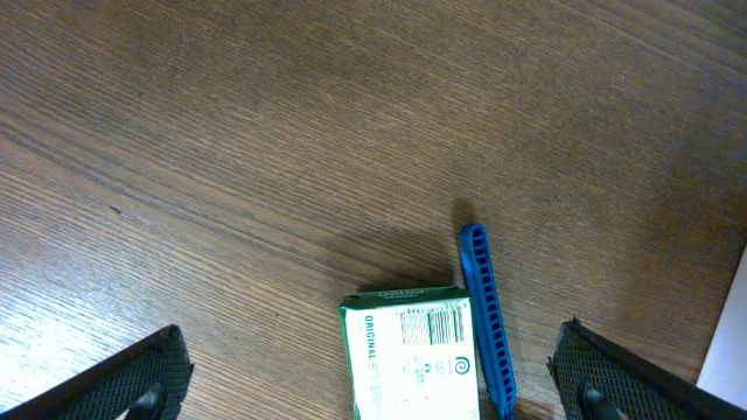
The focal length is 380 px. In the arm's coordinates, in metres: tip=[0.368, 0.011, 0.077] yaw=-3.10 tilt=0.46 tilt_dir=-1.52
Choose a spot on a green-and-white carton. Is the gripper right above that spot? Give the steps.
Green-and-white carton: at (409, 334)
Where the gripper would land: (372, 284)
Offset right in the picture ≈ 0.014 m
Offset up in the picture ≈ -0.017 m
Picture right, in the arm's axes = (cos(yaw), sin(yaw)) = (cos(-3.10), sin(-3.10)) = (-0.999, -0.042)
Picture up, in the arm's axes = (-sin(yaw), cos(yaw)) = (0.042, -0.999)
Move = offset right × picture right + offset up × picture up = 0.014 × (-0.999, -0.042) + (-0.017) × (0.042, -0.999) = (-0.015, 0.016) m
Target = tip + move = (0.368, 0.011) + (-0.015, 0.016) = (0.353, 0.027) m
Distance to move = √((-0.015)² + 0.016²) = 0.022 m
Lined up (within 0.02 m)? 0.022 ≥ 0.02, so no
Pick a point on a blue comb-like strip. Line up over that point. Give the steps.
Blue comb-like strip: at (473, 233)
Where the gripper would land: (372, 284)
Offset right in the picture ≈ 0.046 m
Offset up in the picture ≈ 0.023 m
Picture right, in the arm's axes = (cos(yaw), sin(yaw)) = (cos(-3.10), sin(-3.10)) = (-0.999, -0.042)
Picture up, in the arm's axes = (-sin(yaw), cos(yaw)) = (0.042, -0.999)
Move = offset right × picture right + offset up × picture up = 0.046 × (-0.999, -0.042) + 0.023 × (0.042, -0.999) = (-0.045, -0.025) m
Target = tip + move = (0.368, 0.011) + (-0.045, -0.025) = (0.323, -0.014) m
Distance to move = √((-0.045)² + (-0.025)²) = 0.051 m
Already lined up (within 0.02 m)? 0.051 ≥ 0.02, so no
